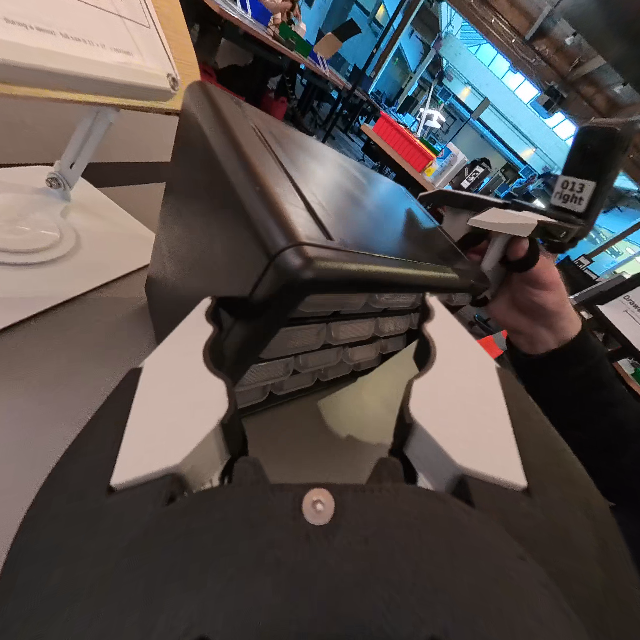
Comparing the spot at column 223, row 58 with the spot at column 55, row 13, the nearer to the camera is the spot at column 55, row 13.
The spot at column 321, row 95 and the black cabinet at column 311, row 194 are 185.8 in apart.
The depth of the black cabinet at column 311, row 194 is 5.8 in.
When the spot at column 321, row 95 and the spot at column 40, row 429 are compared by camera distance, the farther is the spot at column 321, row 95.
